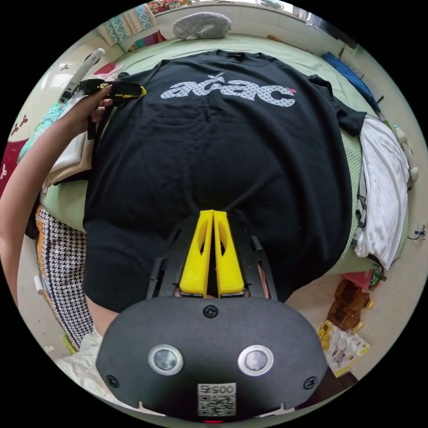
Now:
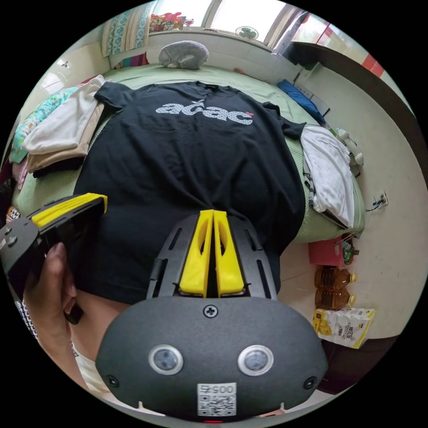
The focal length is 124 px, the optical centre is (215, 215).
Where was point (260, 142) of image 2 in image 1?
[305, 139]
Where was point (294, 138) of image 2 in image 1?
[352, 133]
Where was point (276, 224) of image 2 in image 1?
[297, 269]
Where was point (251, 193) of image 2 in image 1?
[273, 230]
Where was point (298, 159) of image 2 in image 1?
[354, 169]
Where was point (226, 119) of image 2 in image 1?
[254, 98]
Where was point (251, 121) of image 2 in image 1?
[292, 101]
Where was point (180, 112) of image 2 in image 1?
[190, 92]
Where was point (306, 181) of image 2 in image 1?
[357, 210]
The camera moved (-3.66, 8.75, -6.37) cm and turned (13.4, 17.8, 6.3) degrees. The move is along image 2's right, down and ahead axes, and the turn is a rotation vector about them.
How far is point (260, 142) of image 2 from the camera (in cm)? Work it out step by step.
Same point in image 1: (305, 139)
Lens distortion: too large to triangulate
Estimated depth ≈ 25.7 cm
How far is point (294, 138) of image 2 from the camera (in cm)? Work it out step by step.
Same point in image 1: (352, 133)
Lens distortion: too large to triangulate
Estimated depth ≈ 30.3 cm
